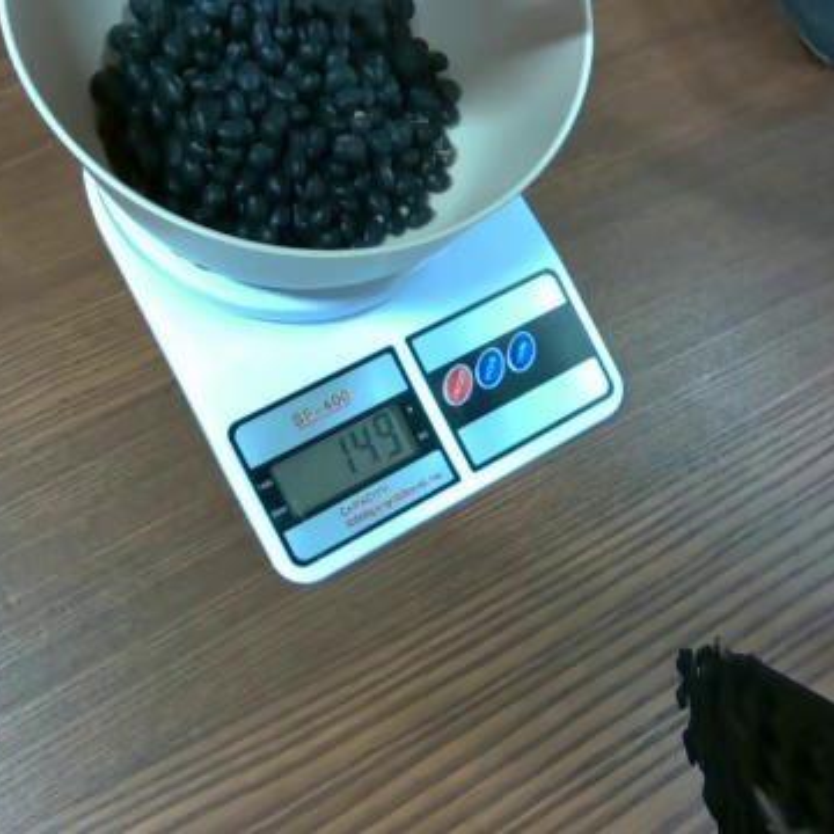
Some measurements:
How much further along its pointing direction must the tool tip go to reach the level of the display seen at (371, 443)? Use m. Digits only. -> 0.169
What's the remaining forward stroke to the bowl seen at (517, 42)? Use m. Digits only. -> 0.214
In which lateral direction, left or right, does the bowl seen at (517, 42) sit relative to the gripper? -> right
How distant is the scale seen at (383, 392) from the gripper fingertips? Use m. Digits only. -> 0.184
Gripper aimed at the display seen at (371, 443), within 0.023 m? -> No.
